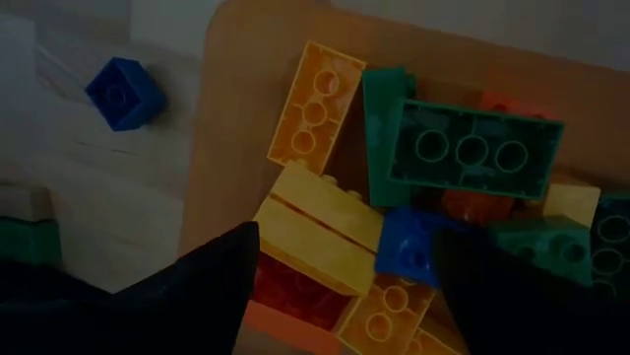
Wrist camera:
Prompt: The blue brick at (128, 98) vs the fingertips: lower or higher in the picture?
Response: Higher

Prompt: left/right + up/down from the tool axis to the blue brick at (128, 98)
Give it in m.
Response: Left by 0.126 m and up by 0.034 m

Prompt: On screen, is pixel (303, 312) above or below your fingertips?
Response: Below

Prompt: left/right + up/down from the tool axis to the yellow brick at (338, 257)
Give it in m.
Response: Left by 0.001 m and down by 0.033 m

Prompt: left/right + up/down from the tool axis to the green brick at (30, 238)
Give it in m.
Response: Left by 0.237 m and down by 0.075 m

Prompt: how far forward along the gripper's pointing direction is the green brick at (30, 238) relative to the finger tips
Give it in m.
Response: 0.120 m

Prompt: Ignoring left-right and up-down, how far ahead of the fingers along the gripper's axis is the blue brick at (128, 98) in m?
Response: 0.103 m

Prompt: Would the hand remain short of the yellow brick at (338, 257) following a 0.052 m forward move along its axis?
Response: No

